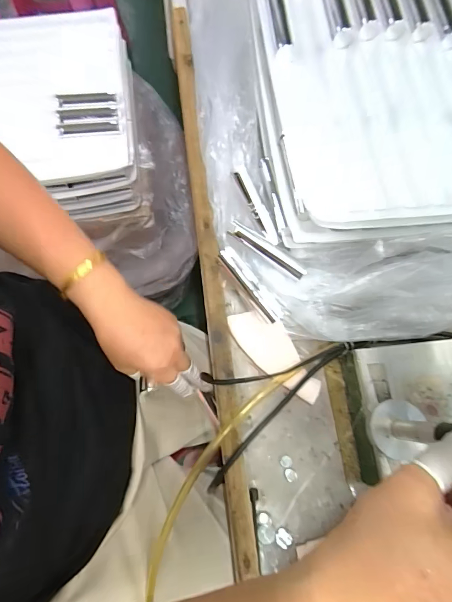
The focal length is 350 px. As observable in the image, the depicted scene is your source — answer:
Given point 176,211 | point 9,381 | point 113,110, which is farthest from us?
point 176,211

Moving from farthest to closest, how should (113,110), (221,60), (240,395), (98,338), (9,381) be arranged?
(113,110) > (221,60) > (240,395) > (98,338) > (9,381)

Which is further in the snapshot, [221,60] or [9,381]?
[221,60]

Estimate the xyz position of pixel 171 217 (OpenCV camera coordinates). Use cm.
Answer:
(-11.4, -17.5, 73.3)

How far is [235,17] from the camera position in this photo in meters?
0.44

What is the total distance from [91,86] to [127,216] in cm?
20.7

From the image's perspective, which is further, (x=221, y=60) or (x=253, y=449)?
(x=221, y=60)

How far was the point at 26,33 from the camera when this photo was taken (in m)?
0.60

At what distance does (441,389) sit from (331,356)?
100mm

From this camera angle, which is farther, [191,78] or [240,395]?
[191,78]

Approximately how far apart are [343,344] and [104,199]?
45.8 cm

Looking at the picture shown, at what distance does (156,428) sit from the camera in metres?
0.44

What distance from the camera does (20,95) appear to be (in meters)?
0.56

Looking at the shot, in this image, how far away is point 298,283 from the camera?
0.37 meters

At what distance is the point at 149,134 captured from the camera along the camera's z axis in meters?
0.74

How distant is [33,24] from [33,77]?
4.72 inches

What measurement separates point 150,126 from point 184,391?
23.54 inches

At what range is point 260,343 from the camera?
0.38m

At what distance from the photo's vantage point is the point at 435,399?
32.1 cm

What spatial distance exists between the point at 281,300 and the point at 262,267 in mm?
41

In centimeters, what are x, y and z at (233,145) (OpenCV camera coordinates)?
(0.8, -17.5, 39.4)

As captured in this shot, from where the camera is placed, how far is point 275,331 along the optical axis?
37.1 centimetres

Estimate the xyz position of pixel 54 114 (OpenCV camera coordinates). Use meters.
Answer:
(-0.268, -0.293, 0.551)
